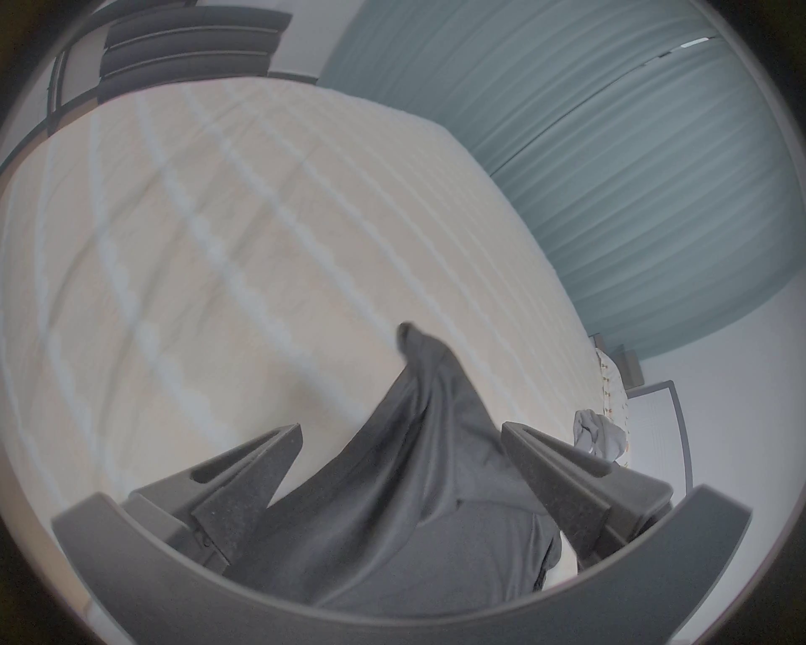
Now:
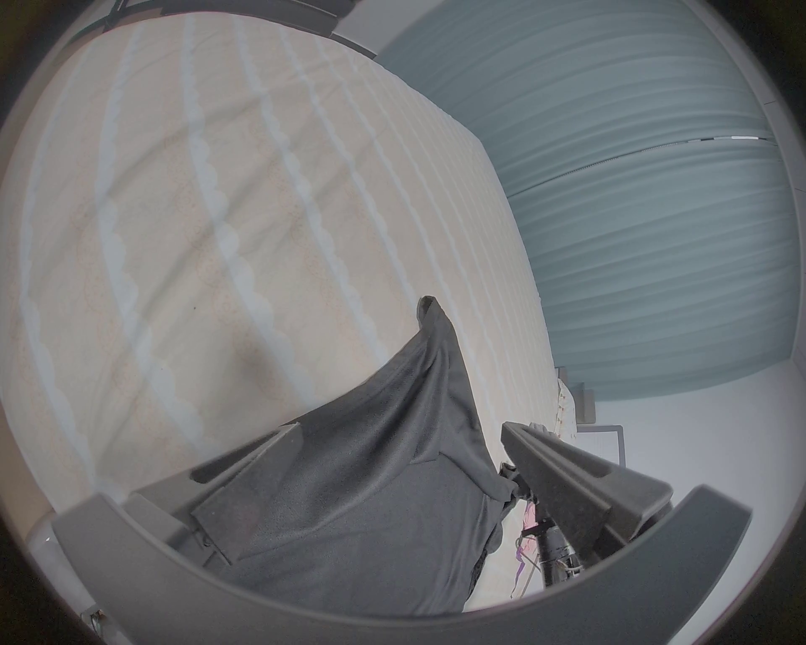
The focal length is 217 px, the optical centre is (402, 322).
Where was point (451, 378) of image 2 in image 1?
[460, 409]
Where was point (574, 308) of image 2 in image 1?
[593, 269]
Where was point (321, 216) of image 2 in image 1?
[247, 273]
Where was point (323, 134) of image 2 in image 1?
[241, 178]
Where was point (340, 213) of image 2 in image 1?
[271, 261]
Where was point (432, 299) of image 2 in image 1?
[409, 325]
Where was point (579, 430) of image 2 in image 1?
[630, 396]
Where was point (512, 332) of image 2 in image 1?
[532, 320]
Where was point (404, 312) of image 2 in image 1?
[378, 351]
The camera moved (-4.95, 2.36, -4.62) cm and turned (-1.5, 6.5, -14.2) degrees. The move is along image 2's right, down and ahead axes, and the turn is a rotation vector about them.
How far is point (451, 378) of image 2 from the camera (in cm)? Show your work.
In image 1: (460, 409)
Lens distortion: small
Corrected for the turn = (460, 409) rotated by (1.5, -6.5, 14.2) degrees = (413, 409)
Parallax in x = 413 - 451 = -38 px
Pixels from centre = 413 - 402 = 11 px
Depth = (focal length * move right - pixels from centre * move ahead) / parallax = (217 * (-4.95) - 11 * (-4.62)) / (-38) = (-1074.15 - (-50.82)) / (-38) = -1023.33 / (-38) = 26.9 cm
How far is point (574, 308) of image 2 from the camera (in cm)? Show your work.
In image 1: (593, 269)
Lens distortion: too large to triangulate
Depth ≈ 122.7 cm
